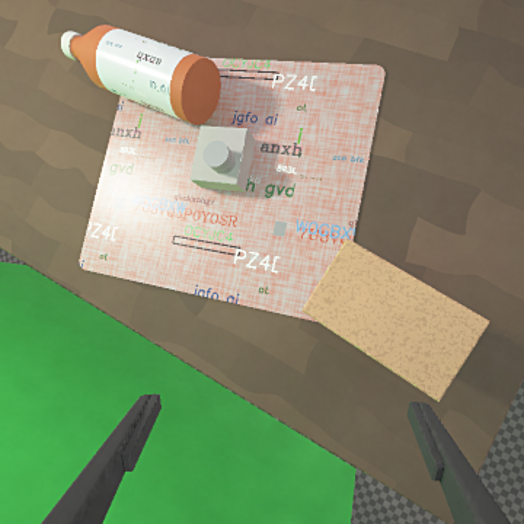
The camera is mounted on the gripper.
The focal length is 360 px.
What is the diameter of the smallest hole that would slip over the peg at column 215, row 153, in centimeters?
2.7
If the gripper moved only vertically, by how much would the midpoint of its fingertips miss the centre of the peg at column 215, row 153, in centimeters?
21.8
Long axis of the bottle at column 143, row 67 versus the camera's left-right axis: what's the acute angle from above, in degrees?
27
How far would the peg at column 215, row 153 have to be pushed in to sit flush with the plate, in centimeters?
2.1
